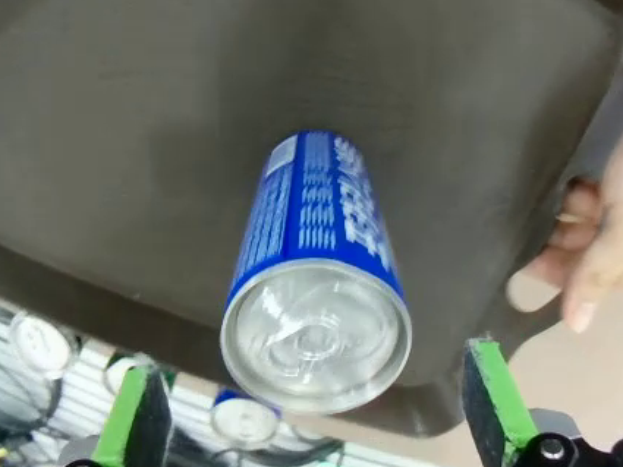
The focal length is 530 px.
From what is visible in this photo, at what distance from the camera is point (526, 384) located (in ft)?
1.733

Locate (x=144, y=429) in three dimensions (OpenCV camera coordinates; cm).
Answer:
(-3.8, 4.4, 11.0)

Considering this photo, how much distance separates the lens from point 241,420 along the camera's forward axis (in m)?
0.364

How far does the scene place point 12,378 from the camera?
0.736 metres

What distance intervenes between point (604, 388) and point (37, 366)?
1.890 ft

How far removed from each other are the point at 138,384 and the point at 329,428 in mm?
473

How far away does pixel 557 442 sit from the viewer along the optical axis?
0.292 feet

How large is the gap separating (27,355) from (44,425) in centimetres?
54.1

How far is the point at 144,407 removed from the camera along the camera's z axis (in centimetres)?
11.3

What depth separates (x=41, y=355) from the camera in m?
0.338

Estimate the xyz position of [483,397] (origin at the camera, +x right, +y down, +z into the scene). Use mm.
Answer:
(39, 38, 115)

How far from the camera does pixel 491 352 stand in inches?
4.98

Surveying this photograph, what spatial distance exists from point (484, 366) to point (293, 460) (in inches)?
28.15

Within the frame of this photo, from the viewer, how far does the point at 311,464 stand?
2.538ft

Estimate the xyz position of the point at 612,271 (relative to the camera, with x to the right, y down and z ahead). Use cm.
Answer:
(14.6, 1.9, 23.0)

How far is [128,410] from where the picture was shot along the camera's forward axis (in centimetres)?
10.8
